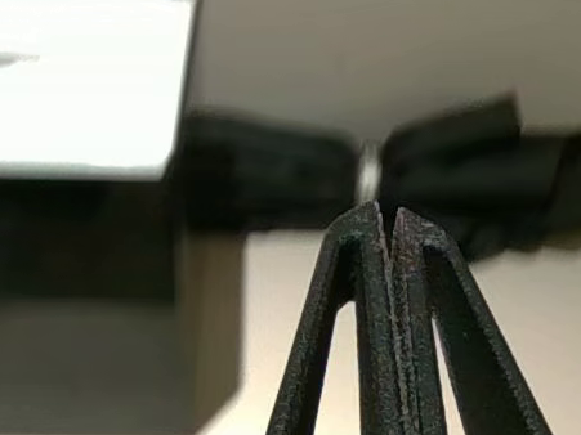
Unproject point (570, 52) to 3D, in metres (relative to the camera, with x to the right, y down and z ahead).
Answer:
(0.168, -0.099, 0.501)

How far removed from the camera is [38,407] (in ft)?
1.16

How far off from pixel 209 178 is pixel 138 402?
0.16 metres

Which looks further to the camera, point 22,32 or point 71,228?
point 22,32

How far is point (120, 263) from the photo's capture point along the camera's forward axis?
303 millimetres

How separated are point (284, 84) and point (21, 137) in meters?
0.25

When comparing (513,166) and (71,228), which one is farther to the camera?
(513,166)

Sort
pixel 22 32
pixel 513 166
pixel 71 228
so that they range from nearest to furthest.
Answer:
pixel 71 228 < pixel 22 32 < pixel 513 166

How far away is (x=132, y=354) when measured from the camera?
1.094 feet

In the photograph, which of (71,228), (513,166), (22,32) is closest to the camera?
(71,228)

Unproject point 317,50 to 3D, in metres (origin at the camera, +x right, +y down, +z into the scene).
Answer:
(0.017, -0.098, 0.501)

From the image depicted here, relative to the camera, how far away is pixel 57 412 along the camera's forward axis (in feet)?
1.17

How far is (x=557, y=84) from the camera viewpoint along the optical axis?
514mm

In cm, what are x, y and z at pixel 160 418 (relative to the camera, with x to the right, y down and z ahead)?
(-5.6, 8.8, 36.0)

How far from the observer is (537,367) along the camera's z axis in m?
0.42

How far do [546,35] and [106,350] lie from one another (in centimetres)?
32.0

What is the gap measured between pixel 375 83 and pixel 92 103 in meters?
0.25

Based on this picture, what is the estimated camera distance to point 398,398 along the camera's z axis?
9.1 centimetres

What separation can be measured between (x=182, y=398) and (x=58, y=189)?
114 millimetres

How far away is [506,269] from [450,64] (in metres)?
0.13

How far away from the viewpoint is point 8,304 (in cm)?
31.6

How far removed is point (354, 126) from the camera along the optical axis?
0.53 meters
